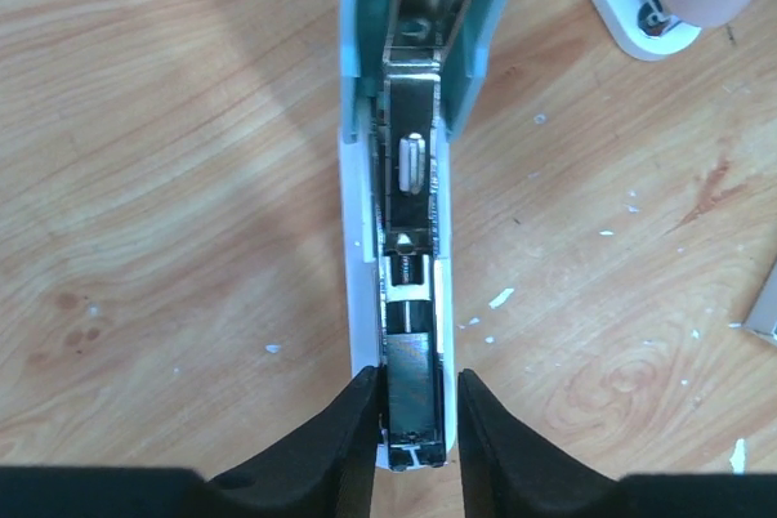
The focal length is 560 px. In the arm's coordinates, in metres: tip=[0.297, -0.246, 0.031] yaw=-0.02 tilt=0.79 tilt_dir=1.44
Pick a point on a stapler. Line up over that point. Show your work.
Stapler: pixel (415, 36)
Spot straight below the gripper: (417, 379)
Gap right in the image ≈ -0.005 m
Gap up in the image ≈ 0.076 m
Image right, in the arm's axes = (cos(yaw), sin(yaw)) = (cos(-0.02), sin(-0.02)) = (1.000, -0.020)
Image up, in the arm's axes = (-sin(yaw), cos(yaw)) = (0.020, 1.000)
Move = gap right × image right + gap up × image up = -0.005 × (1.000, -0.020) + 0.076 × (0.020, 1.000) = (-0.003, 0.076) m
Goal = tip + move = (0.297, -0.246) + (-0.003, 0.076) = (0.294, -0.170) m
Length of the move = √((-0.003)² + 0.076²) = 0.076 m
Lined up before the move (within 0.02 m)? 0.076 ≥ 0.02, so no
